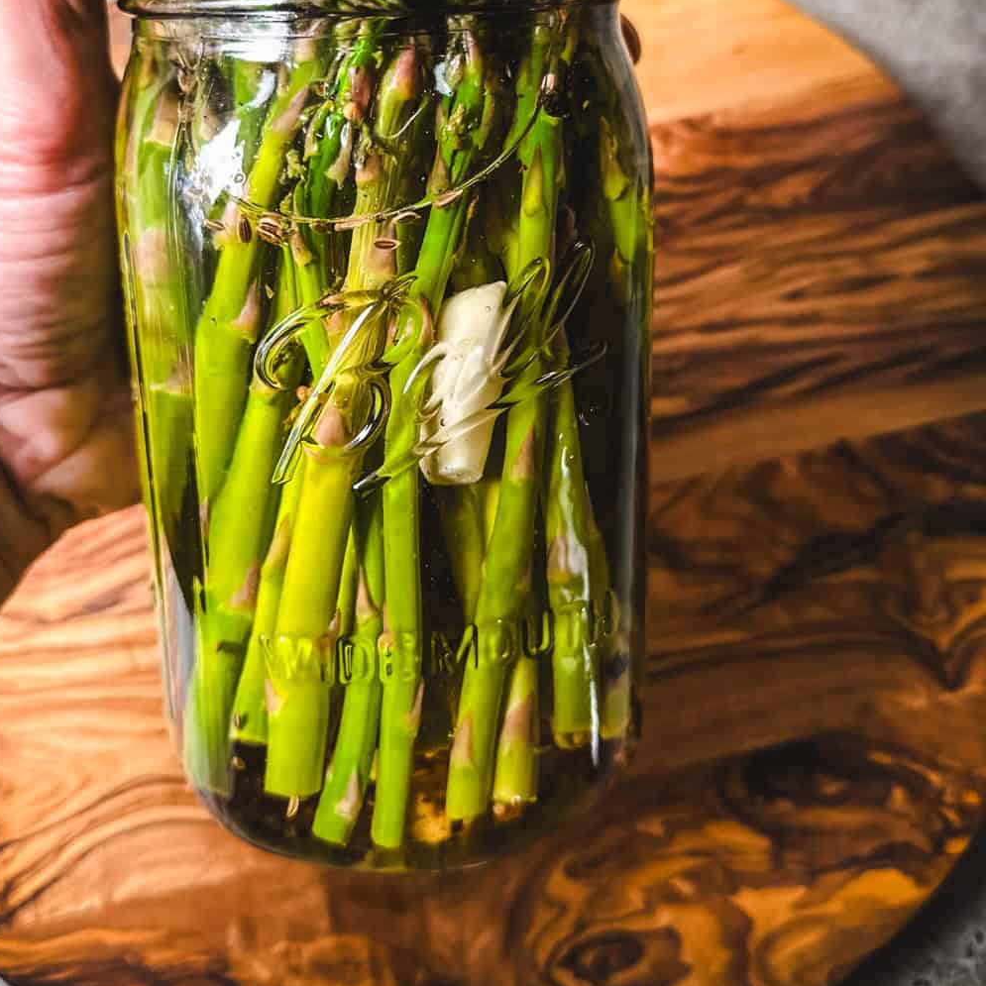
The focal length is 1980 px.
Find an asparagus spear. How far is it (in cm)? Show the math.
Position in the image: (400, 444)
Opposite edges: (377, 842), (466, 28)
Size in the image = sqrt((466 - 377)**2 + (842 - 28)**2) = 819 px
True size ~ 14.0 cm
Depth = focal length * true size / size in the image = 1980 * 14.0 / 819 = 33.8 cm
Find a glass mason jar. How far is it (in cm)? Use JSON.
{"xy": [388, 329], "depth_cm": 33.0}
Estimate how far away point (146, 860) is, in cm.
41.8
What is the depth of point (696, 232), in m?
0.448
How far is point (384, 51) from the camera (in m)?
0.320
